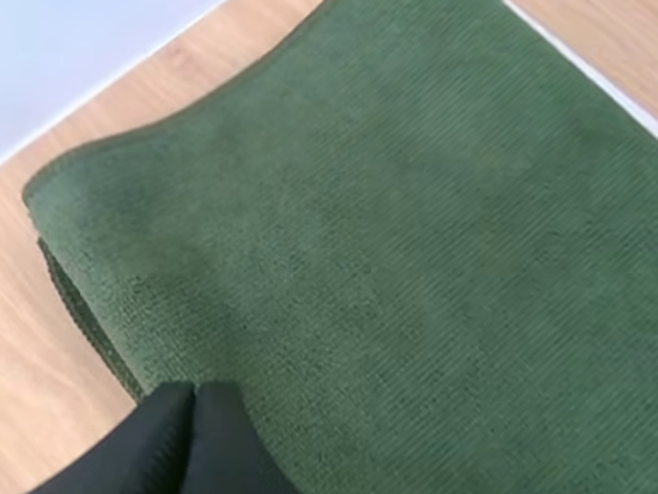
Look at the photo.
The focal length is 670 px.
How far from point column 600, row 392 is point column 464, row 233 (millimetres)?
65
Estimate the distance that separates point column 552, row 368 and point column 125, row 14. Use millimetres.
186
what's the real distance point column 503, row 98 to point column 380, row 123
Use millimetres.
44
